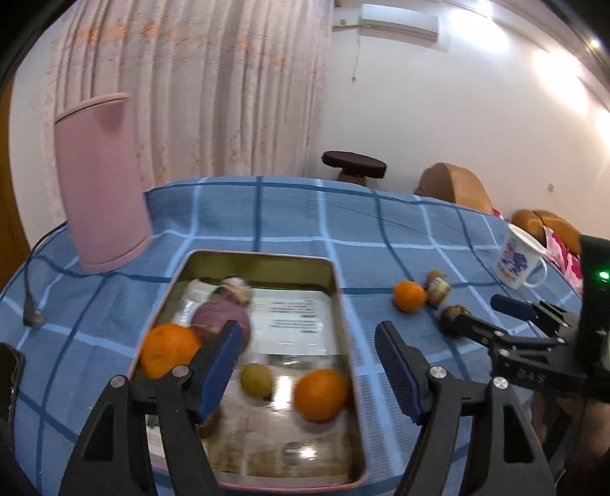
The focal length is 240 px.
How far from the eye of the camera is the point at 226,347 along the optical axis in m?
0.09

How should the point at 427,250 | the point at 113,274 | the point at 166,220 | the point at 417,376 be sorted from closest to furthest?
the point at 417,376
the point at 113,274
the point at 166,220
the point at 427,250

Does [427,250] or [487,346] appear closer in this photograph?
[487,346]

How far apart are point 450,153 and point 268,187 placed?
8.171 ft

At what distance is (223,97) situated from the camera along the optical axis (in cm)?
102.0

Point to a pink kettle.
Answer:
(101,183)

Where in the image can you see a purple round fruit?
(221, 317)

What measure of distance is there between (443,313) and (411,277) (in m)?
0.08

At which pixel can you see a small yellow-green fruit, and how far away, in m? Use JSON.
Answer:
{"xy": [257, 380], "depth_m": 0.148}

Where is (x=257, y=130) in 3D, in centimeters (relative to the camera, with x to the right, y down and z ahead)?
(-34.2, -91.1, 140.2)

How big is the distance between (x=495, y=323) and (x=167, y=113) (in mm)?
1316

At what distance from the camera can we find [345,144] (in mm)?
2330

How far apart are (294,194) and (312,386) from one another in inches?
12.22

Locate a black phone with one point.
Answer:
(10, 378)

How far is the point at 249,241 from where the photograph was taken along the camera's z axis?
1.097 ft

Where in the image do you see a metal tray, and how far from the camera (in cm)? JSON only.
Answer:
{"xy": [263, 263], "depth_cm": 23.6}

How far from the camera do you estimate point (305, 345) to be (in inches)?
7.95

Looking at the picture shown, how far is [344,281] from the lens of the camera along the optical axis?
28.3 cm

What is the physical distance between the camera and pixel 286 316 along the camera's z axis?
228 mm

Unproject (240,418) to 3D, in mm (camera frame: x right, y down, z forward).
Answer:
(-49, 113, 139)

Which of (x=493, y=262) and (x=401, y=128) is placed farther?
(x=401, y=128)

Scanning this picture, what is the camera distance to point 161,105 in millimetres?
709
